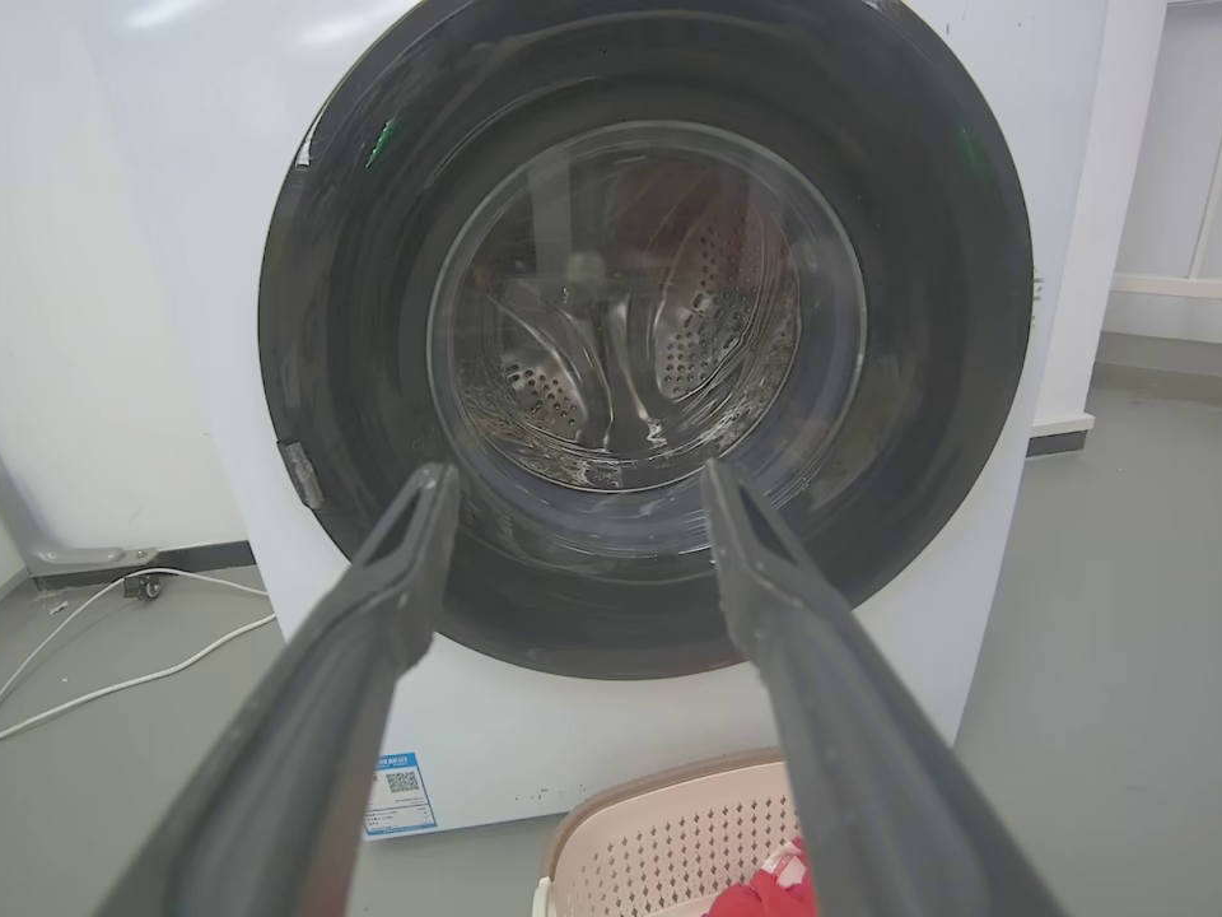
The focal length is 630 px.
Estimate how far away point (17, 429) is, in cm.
99.8
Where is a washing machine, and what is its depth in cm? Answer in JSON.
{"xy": [582, 243], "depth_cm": 43.1}
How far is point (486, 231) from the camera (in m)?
0.405
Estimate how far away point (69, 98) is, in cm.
81.0
